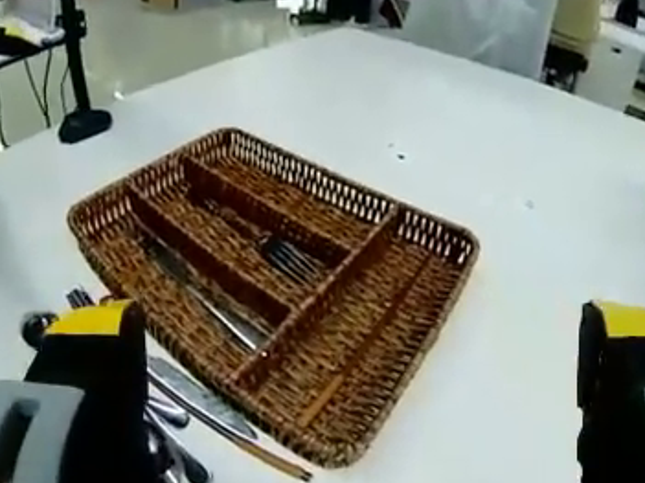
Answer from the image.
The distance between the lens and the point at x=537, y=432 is 26.7 cm.
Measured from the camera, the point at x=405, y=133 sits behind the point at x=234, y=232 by 18.3 cm.
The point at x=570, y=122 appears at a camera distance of 68.6 cm.
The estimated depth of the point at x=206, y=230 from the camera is 41.6 cm.
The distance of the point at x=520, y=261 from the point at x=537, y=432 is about 21.0 cm.
